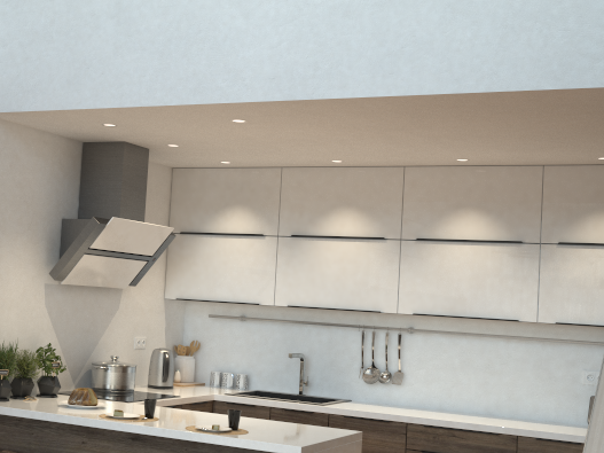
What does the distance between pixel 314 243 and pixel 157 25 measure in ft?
7.46

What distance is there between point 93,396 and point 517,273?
2.64 meters

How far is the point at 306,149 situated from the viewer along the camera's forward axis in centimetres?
612

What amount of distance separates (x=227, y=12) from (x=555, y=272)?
263cm

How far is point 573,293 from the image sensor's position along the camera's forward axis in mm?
6146

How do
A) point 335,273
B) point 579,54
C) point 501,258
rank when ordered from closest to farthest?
point 579,54 < point 501,258 < point 335,273

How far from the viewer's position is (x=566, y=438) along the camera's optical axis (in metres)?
5.81

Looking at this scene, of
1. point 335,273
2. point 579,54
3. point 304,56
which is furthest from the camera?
point 335,273

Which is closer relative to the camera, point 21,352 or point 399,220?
point 21,352

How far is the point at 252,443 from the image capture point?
4.58m

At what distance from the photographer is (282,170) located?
22.8ft

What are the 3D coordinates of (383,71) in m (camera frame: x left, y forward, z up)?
(-0.35, 4.51, 0.68)

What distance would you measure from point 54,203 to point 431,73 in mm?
2631

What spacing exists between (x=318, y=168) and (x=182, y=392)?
1.74 metres

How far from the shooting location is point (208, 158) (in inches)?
265

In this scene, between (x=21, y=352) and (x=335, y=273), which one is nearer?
(x=21, y=352)

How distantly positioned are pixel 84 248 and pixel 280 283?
5.02 feet

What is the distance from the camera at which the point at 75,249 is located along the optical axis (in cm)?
585

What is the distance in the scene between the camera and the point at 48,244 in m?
5.96

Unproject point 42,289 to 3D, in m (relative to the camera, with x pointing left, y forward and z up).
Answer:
(1.54, 5.92, -0.37)

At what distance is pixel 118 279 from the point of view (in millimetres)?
6459

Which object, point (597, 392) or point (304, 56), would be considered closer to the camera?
point (597, 392)

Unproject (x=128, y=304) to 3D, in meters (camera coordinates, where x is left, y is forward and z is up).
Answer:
(1.17, 6.79, -0.53)
